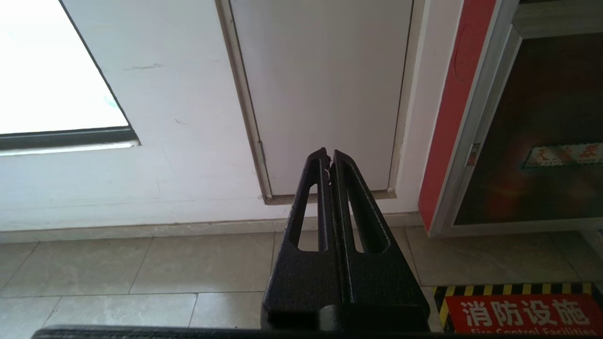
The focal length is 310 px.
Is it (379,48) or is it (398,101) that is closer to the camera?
(379,48)

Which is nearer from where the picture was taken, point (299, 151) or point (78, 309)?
point (299, 151)

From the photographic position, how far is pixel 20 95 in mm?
1102

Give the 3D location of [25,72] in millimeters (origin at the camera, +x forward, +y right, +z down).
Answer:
(1040, -951, -336)

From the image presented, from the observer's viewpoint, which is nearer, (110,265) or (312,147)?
(312,147)

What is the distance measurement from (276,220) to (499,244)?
3.120 feet

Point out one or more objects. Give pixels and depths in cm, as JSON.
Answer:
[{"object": "white panel", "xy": [325, 94], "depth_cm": 101.8}, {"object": "floor tiles", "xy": [144, 269], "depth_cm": 137.7}]

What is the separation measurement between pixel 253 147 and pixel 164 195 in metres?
0.480

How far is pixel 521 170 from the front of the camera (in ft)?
3.094

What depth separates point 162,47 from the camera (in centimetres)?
89.3

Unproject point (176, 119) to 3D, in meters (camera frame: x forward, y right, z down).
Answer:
(1.058, -0.438, -0.180)

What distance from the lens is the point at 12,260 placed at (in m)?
1.529

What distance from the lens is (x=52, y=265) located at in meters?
1.474

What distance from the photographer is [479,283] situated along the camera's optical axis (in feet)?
3.846

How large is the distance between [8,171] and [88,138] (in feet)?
1.352

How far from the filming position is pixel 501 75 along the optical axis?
2.417ft

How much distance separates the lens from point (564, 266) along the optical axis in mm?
1179

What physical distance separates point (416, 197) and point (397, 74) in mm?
553
